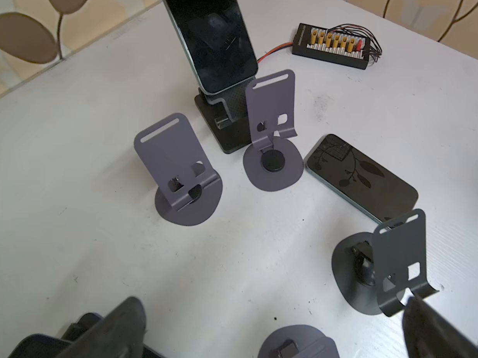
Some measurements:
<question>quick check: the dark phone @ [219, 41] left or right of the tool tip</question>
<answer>It's left for the dark phone @ [219, 41].</answer>
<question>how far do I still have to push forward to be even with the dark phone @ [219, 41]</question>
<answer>23.5 cm along the approach axis.</answer>
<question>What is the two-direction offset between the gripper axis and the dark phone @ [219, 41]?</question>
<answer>The gripper should go 5.8 cm left and 7.2 cm up.</answer>
